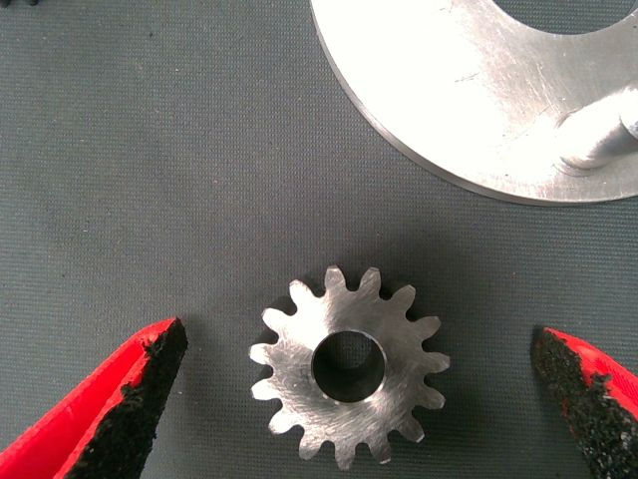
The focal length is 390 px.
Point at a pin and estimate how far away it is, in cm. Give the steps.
Position in the image: (597, 139)
Endpoints: (586, 105), (610, 163)
Apparent span = √((610 - 586)² + (163 - 105)²) = 63 px
True span ≈ 1.4 cm
Distance = focal length × true span / apparent span = 390 × 1.4 / 63 = 8.7 cm
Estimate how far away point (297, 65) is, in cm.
10.5
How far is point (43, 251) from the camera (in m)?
0.104
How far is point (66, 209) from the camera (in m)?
0.105
